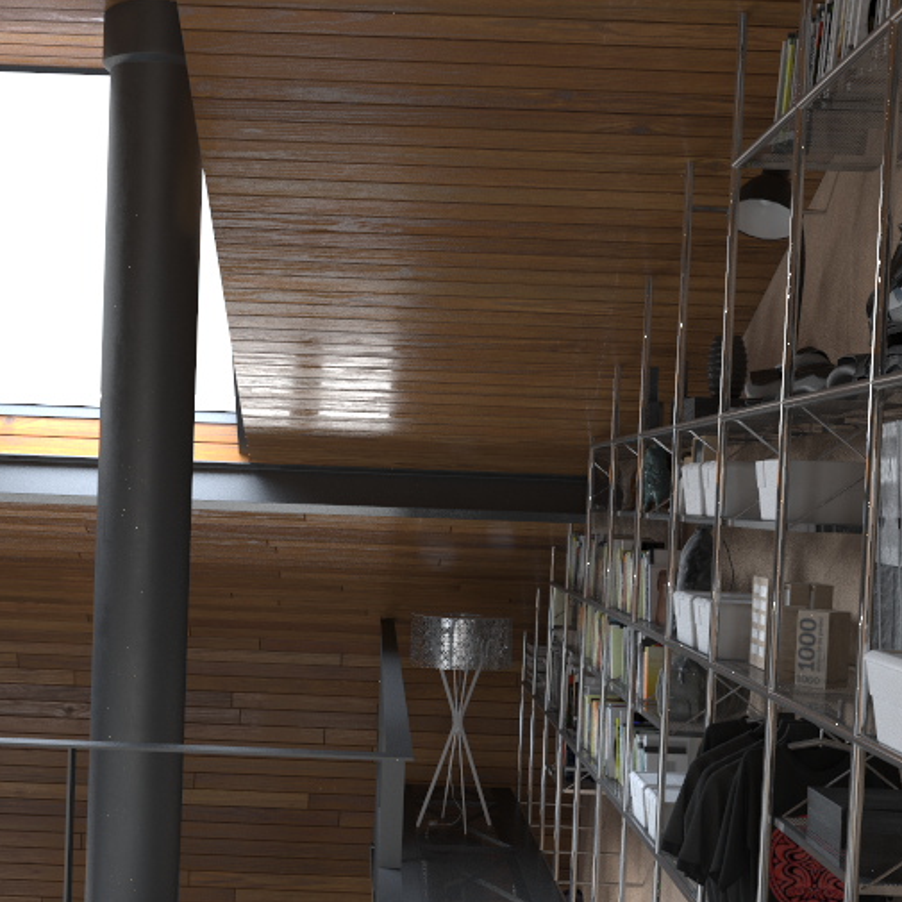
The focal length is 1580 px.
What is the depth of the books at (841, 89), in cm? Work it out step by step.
Edges: (821, 23), (812, 116)
Actual size: about 18.8 cm
Apparent size = sqrt((821 - 812)^2 + (116 - 23)^2) = 93 px
Depth = focal length * actual size / apparent size = 1580 * 18.8 / 93 = 319.4 cm
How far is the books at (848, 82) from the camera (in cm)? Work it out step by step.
Edges: (885, 29), (813, 135)
Actual size: about 26.4 cm
Apparent size = sqrt((885 - 813)^2 + (135 - 29)^2) = 128 px
Depth = focal length * actual size / apparent size = 1580 * 26.4 / 128 = 325.9 cm
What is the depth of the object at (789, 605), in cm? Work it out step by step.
Edges: (791, 583), (791, 672)
Actual size: about 20.0 cm
Apparent size = 672 - 583 = 89 px
Depth = focal length * actual size / apparent size = 1580 * 20.0 / 89 = 355.1 cm
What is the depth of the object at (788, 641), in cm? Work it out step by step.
Edges: (790, 606), (785, 685)
Actual size: about 16.7 cm
Apparent size = sqrt((790 - 785)^2 + (685 - 606)^2) = 79 px
Depth = focal length * actual size / apparent size = 1580 * 16.7 / 79 = 334.0 cm
